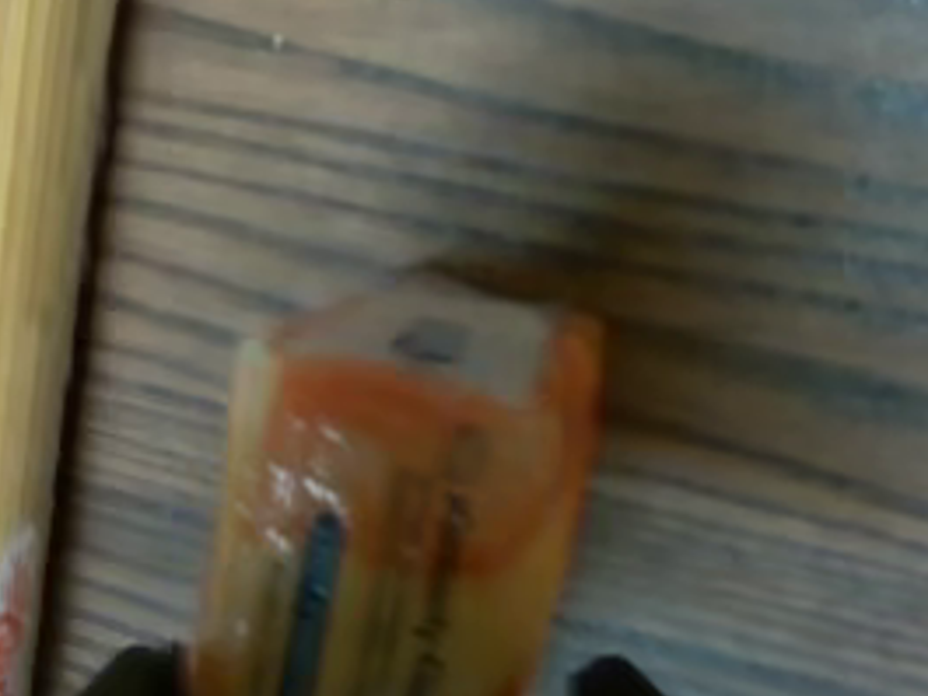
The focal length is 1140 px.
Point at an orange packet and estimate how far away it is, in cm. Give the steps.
Location: (414, 396)
Edge pixels: (207, 585), (547, 636)
Span in pixels = √((547 − 207)² + (636 − 585)²) = 344 px
Physical span ≈ 2.5 cm
Distance = focal length × physical span ÷ span in pixels = 1140 × 2.5 ÷ 344 = 8.3 cm
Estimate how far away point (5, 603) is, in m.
0.133
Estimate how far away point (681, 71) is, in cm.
12.2
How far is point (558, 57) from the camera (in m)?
0.125
